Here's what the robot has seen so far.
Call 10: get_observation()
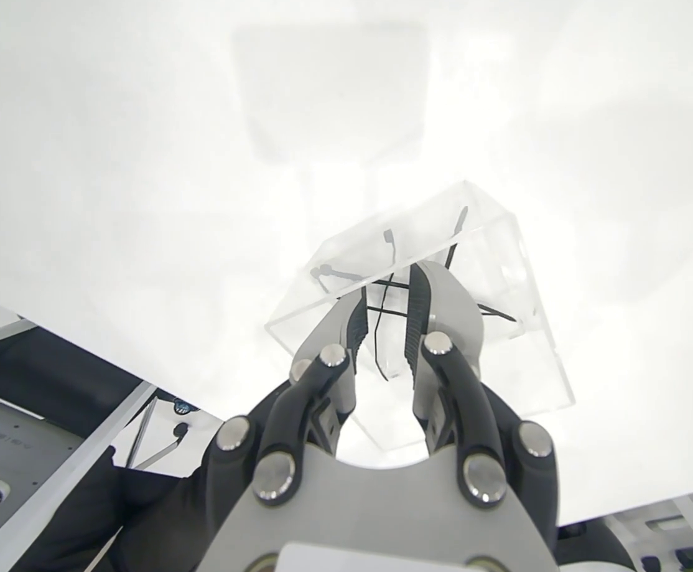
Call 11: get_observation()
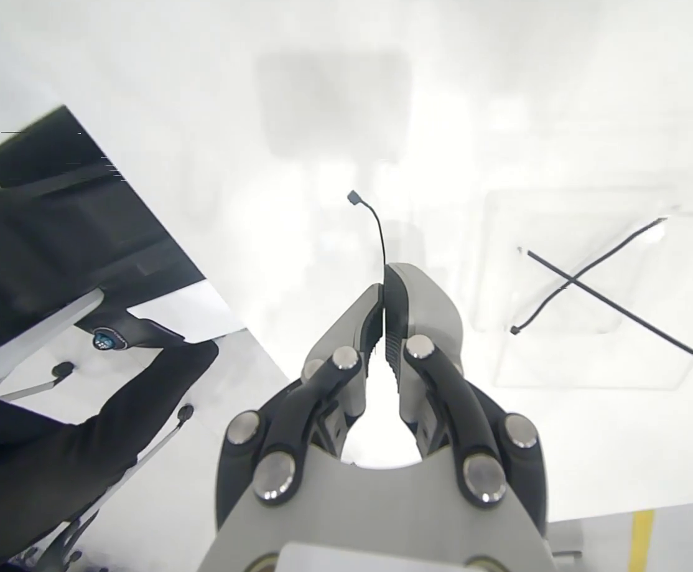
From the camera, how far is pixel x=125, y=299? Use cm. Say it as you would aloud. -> sixty-one centimetres
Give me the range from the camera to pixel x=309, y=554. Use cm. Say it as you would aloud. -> five centimetres
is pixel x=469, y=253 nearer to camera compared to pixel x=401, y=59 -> no
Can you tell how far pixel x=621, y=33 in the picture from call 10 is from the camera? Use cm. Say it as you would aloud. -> seven centimetres
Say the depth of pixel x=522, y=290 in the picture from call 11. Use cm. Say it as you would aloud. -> fifteen centimetres
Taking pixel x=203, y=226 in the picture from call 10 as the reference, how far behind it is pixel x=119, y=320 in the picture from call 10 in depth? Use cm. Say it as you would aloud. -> four centimetres
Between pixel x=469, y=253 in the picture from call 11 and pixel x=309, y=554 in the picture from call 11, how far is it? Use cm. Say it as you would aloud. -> fourteen centimetres
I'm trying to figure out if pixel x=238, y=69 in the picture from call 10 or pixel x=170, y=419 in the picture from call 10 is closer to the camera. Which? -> pixel x=238, y=69 in the picture from call 10
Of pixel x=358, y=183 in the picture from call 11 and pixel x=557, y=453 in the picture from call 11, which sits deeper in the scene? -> pixel x=557, y=453 in the picture from call 11
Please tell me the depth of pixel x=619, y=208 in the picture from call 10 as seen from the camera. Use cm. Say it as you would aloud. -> ten centimetres
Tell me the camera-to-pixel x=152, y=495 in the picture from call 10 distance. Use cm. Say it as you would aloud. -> ninety-one centimetres
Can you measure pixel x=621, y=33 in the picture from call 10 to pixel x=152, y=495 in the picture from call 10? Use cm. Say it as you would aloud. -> one hundred twenty-five centimetres
